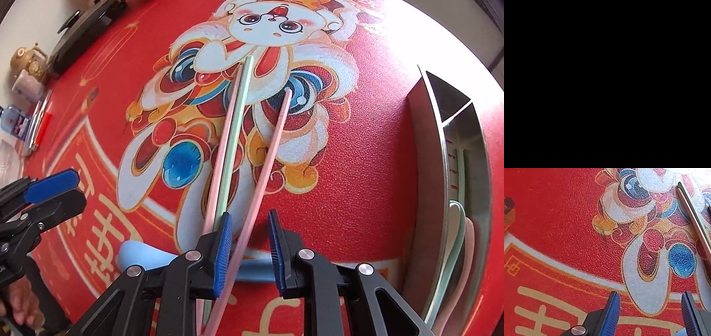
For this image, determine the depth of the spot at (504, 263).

160 millimeters

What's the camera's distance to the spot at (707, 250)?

193 millimeters

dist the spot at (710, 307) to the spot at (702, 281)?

31 millimeters

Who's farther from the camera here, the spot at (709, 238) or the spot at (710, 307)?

the spot at (709, 238)

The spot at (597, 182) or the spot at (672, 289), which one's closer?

the spot at (672, 289)

